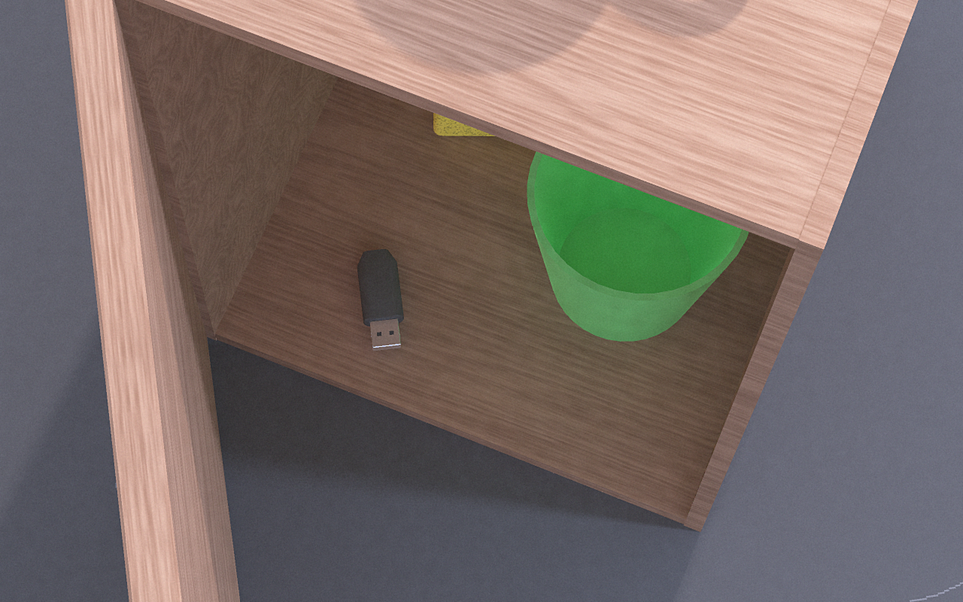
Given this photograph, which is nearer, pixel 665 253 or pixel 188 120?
pixel 188 120

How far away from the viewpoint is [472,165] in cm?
97.5

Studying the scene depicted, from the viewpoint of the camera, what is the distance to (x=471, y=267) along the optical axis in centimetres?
95.7

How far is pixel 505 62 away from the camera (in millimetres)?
655

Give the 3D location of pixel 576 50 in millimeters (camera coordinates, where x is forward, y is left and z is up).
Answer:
(657, -28, 74)

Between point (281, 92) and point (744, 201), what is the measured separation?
307 mm

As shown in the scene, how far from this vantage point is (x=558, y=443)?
3.049 ft

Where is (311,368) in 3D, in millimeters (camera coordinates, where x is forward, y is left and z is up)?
(939, 72, -29)

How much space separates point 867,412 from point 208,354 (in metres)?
0.283

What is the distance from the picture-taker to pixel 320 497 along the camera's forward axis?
92.6 centimetres

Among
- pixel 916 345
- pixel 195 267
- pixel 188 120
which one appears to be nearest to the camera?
pixel 188 120

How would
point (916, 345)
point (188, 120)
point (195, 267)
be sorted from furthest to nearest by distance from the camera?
point (916, 345) → point (195, 267) → point (188, 120)

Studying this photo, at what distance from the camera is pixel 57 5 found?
1.007m

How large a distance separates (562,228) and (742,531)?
150mm

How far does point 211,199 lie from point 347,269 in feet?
0.375

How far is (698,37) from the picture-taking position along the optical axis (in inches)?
25.95

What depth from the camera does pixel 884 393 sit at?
94.8 centimetres

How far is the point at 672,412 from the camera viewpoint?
935 mm

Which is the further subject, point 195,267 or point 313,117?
point 313,117

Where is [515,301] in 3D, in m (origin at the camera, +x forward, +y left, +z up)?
(0.952, -0.015, 0.000)

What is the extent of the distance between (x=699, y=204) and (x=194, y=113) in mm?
224

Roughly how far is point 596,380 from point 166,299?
10.76 inches

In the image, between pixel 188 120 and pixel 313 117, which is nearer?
pixel 188 120
